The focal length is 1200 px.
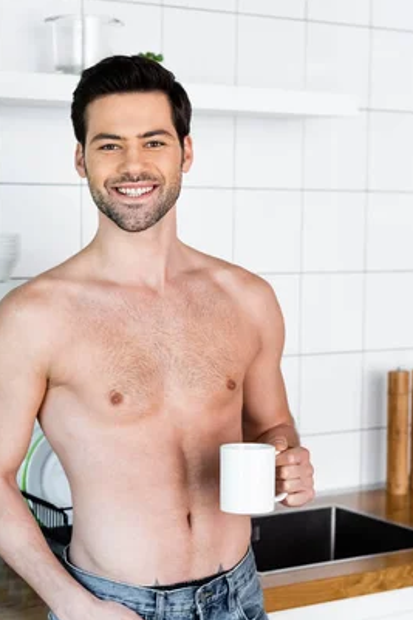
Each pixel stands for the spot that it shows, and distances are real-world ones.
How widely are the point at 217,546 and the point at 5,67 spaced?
1.09 metres

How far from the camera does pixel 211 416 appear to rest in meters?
1.87

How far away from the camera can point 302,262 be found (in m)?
2.80

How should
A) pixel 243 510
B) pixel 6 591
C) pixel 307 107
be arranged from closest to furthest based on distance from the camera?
pixel 243 510
pixel 6 591
pixel 307 107

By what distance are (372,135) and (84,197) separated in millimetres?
761

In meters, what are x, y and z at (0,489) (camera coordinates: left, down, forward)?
(0.31, 0.27, 1.76)

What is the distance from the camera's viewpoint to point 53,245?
248 centimetres

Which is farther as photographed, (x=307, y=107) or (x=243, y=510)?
(x=307, y=107)

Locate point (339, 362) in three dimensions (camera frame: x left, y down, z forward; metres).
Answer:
(-0.32, 0.13, 2.87)

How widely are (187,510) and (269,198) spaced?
3.58ft

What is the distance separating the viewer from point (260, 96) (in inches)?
96.8

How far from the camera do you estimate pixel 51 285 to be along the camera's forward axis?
1.83m

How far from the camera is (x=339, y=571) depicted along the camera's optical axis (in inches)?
86.0

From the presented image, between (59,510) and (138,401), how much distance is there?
0.46 m

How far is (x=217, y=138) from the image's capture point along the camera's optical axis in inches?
105

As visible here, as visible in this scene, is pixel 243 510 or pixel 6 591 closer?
pixel 243 510

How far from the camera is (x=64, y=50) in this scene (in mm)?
2296

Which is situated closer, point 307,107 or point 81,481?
point 81,481

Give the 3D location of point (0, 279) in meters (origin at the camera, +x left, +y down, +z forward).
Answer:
(0.38, -0.06, 2.21)

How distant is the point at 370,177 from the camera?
113 inches

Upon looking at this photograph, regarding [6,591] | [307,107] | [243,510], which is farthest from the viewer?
[307,107]

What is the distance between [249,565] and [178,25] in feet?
4.05

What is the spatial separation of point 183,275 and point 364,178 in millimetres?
1051
